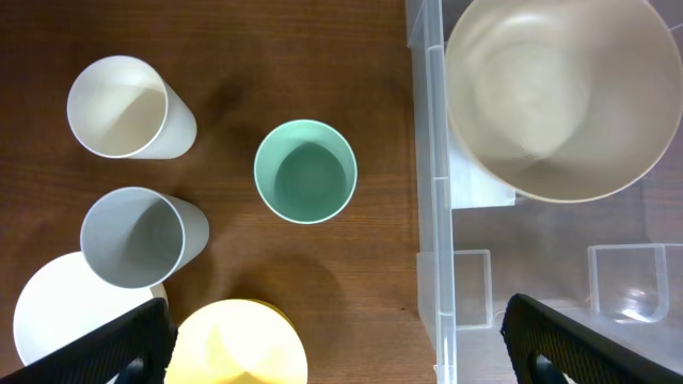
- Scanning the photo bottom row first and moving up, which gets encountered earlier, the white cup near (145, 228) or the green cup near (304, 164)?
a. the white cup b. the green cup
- a
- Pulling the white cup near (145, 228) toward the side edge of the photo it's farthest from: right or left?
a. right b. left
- a
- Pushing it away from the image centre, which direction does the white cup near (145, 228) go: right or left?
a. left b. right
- a
